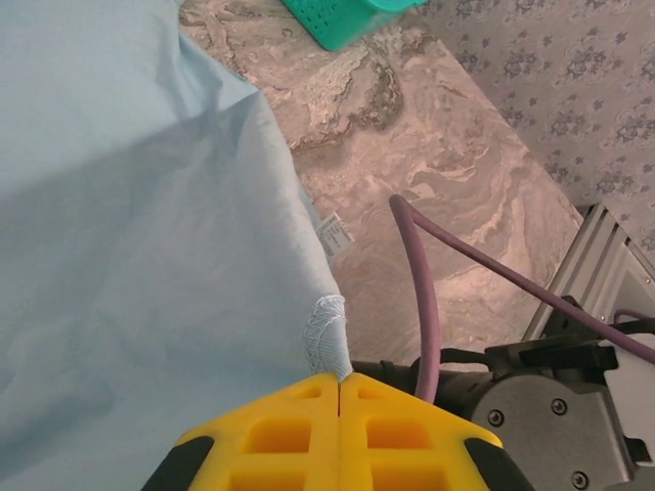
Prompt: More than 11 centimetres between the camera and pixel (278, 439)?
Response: no

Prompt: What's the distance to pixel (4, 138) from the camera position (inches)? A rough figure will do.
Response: 11

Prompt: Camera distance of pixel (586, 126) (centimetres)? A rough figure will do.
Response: 58

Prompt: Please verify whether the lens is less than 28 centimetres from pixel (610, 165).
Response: no

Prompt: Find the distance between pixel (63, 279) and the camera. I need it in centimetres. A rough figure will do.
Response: 27

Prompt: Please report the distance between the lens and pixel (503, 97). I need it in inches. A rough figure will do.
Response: 25

